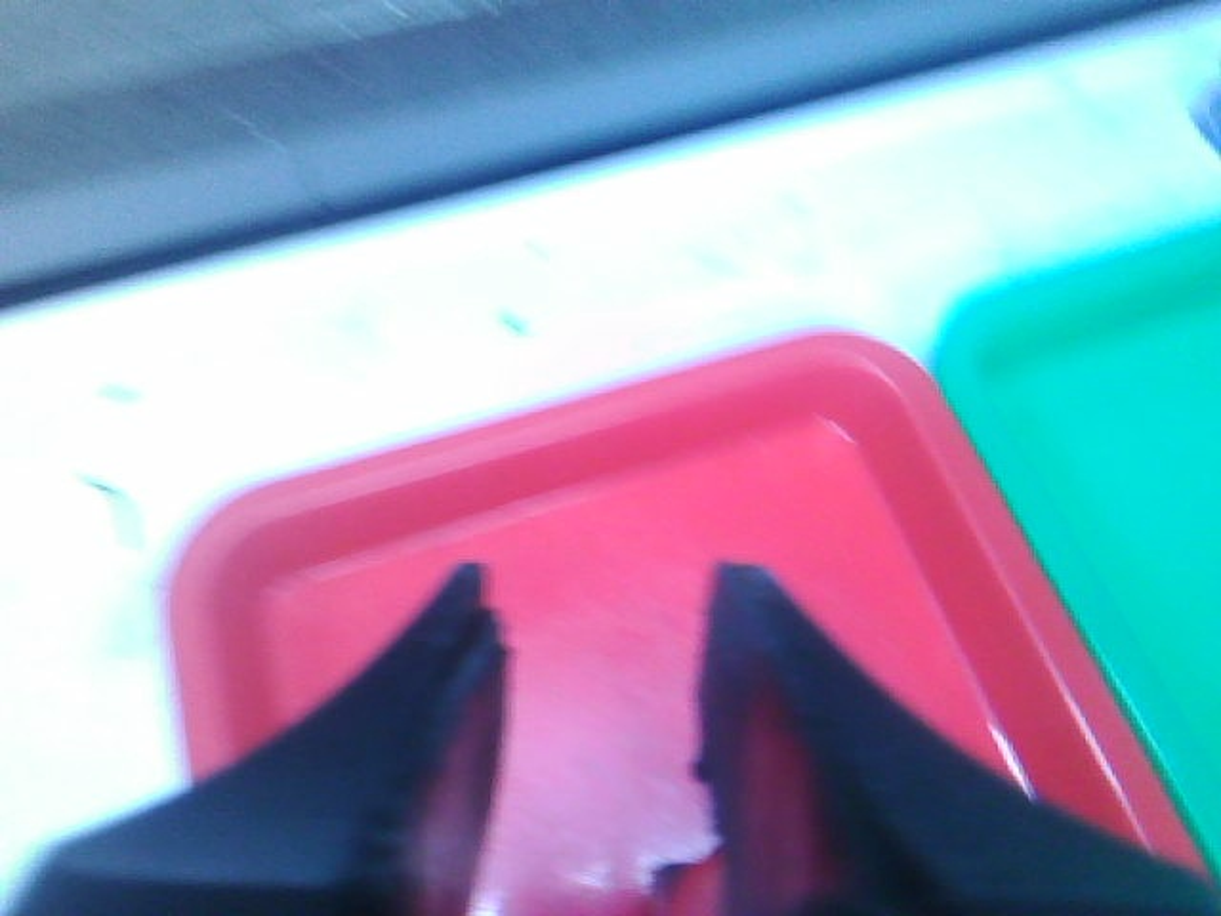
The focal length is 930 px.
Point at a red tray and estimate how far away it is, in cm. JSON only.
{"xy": [811, 458], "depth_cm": 33.9}
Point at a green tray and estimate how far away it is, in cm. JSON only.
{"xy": [1078, 373], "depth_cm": 35.5}
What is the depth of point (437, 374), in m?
0.351
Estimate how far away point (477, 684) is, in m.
0.103
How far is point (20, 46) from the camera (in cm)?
28.5
